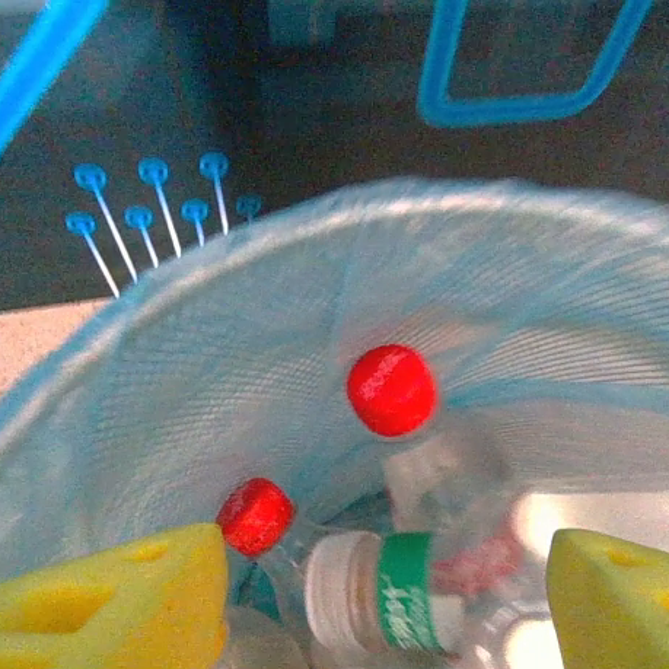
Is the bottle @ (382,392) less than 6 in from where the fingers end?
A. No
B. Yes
B

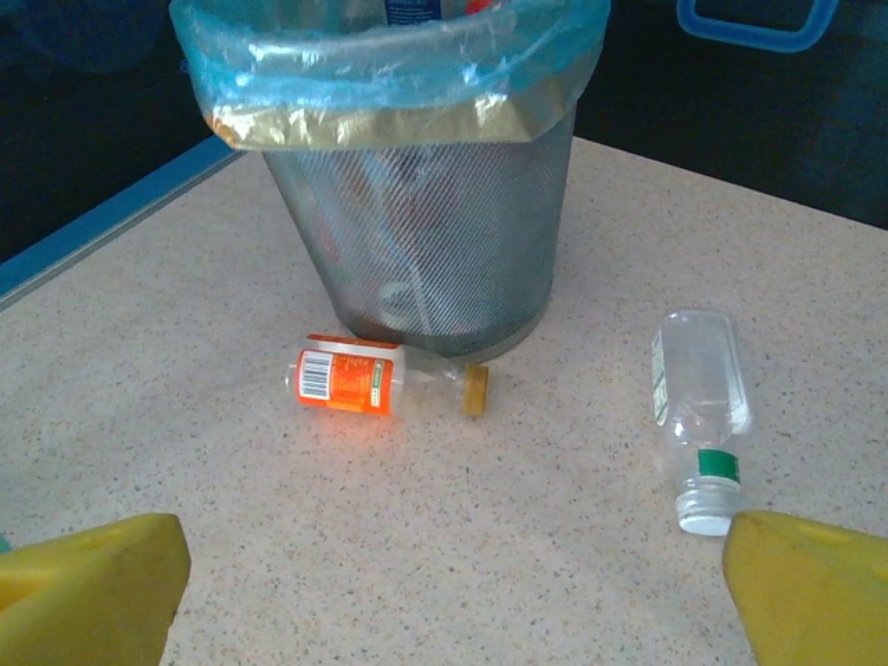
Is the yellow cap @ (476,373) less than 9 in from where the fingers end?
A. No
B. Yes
A

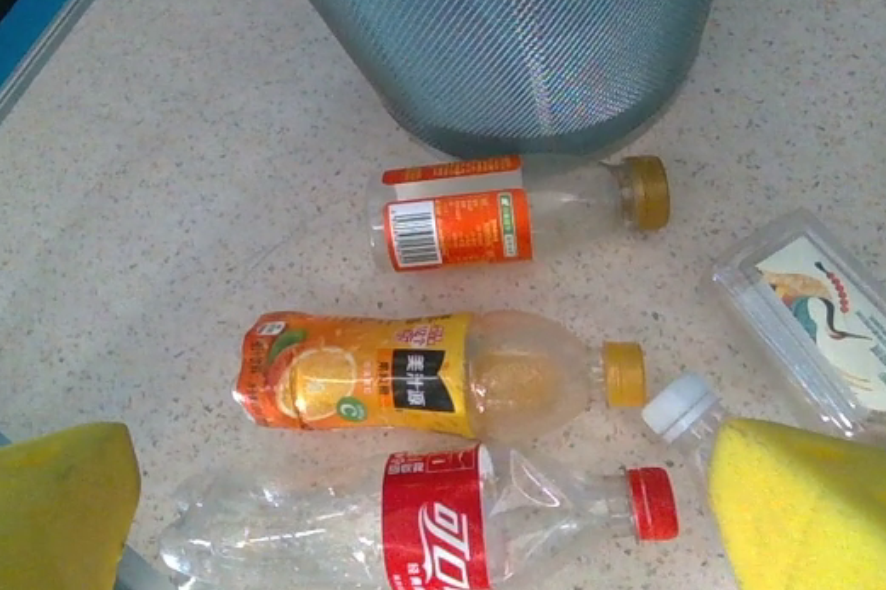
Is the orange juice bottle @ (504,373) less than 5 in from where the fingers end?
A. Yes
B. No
B

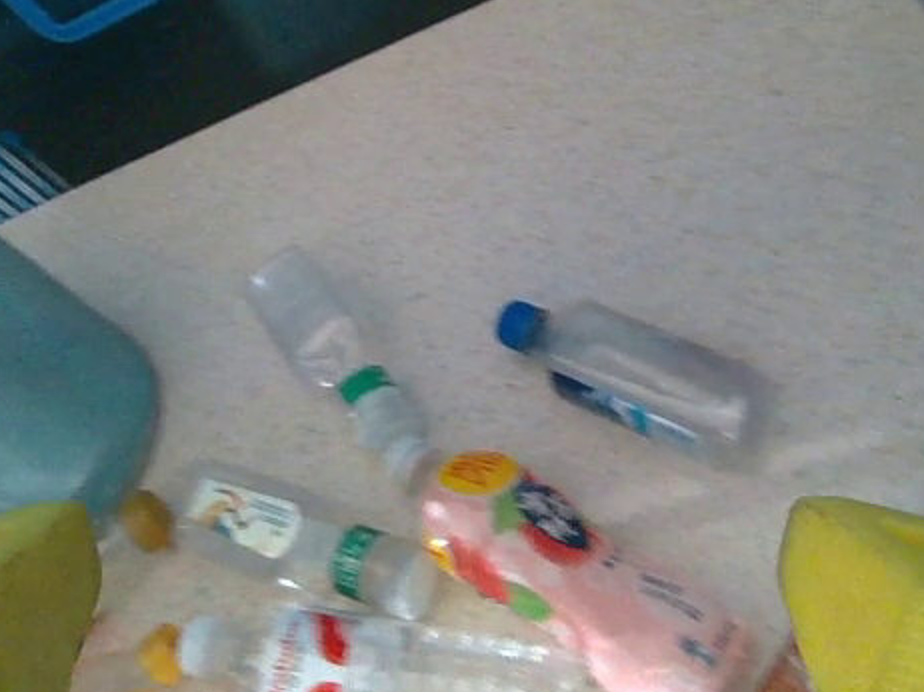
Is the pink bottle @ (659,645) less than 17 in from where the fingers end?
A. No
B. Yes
B

